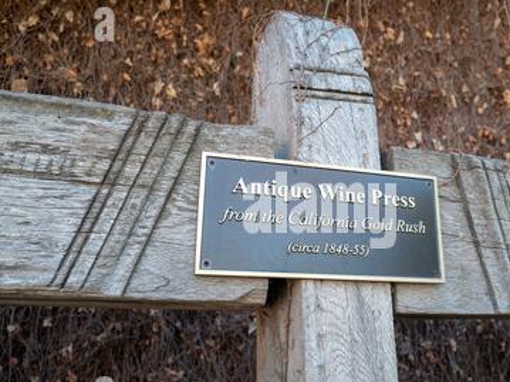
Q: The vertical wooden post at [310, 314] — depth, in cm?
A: 124.0 cm or so.
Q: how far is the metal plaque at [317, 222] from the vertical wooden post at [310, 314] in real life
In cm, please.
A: Approximately 12.4 cm.
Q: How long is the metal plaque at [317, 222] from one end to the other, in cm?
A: 31.4 cm or so.
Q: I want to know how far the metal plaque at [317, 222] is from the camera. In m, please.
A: Depth: 1.278 m.
